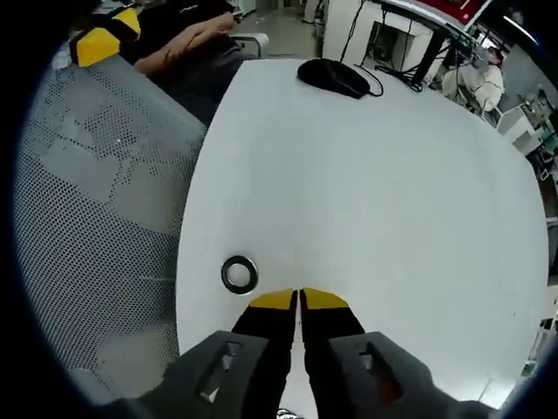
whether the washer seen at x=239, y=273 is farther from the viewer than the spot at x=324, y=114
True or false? false
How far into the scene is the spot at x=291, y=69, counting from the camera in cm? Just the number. 25.9
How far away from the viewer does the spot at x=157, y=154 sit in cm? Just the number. 16.8
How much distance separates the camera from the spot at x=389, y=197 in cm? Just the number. 18.1
